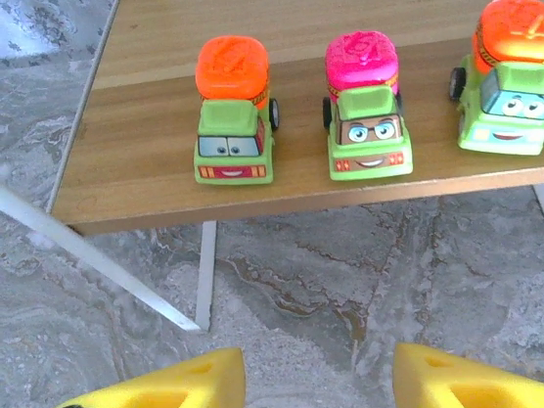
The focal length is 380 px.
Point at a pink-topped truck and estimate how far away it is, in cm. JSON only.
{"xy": [364, 121], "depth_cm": 12.6}
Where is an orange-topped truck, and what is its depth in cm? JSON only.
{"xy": [238, 123], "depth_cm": 13.3}
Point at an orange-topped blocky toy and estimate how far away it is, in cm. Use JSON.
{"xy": [519, 27], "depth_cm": 12.7}
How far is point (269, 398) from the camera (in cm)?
26.3
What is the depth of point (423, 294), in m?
0.29
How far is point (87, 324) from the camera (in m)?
0.30
